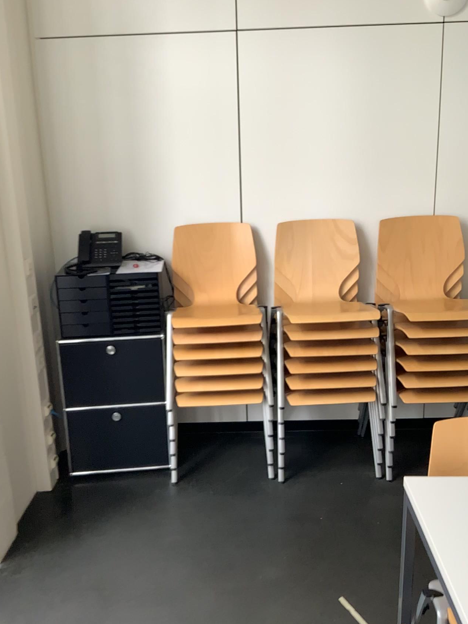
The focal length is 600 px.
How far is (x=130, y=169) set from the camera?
3.03 meters

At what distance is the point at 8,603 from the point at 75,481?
0.79 m

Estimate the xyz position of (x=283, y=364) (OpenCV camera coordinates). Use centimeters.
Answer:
(22, 24, 272)

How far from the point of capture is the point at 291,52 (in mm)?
2872

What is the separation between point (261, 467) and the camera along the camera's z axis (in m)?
3.07

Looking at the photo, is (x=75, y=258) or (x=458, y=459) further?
(x=75, y=258)

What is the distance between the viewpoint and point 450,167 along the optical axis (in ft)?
9.90

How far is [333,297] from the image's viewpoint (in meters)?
3.07

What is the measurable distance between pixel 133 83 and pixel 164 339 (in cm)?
128

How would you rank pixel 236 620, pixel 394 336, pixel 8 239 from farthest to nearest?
pixel 394 336 → pixel 8 239 → pixel 236 620

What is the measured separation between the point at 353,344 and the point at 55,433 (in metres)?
1.66

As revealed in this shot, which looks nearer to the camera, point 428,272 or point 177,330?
point 177,330

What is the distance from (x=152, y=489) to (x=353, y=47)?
2.35 m

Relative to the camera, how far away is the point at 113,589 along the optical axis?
88.8 inches

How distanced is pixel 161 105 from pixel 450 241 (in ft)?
5.31

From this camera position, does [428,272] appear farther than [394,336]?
Yes

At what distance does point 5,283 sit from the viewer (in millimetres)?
2531

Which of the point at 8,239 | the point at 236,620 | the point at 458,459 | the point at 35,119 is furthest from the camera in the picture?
the point at 35,119

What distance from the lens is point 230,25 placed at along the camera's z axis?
2.84 metres

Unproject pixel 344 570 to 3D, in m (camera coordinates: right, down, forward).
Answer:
(0.42, 0.99, 2.32)

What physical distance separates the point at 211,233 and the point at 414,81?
1.25m

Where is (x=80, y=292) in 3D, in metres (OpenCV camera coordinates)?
(-0.74, -0.10, 2.85)

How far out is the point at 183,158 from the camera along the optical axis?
9.89 ft
